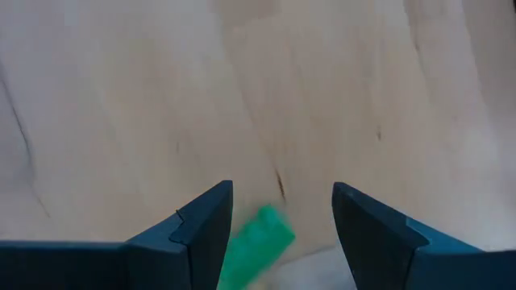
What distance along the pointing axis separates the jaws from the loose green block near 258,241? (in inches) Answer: approx. 2.7 in
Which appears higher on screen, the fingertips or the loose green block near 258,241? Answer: the fingertips
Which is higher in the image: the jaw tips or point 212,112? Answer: point 212,112
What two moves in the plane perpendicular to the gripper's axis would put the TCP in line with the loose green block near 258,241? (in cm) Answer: left: 1.2 cm, then down: 8.3 cm
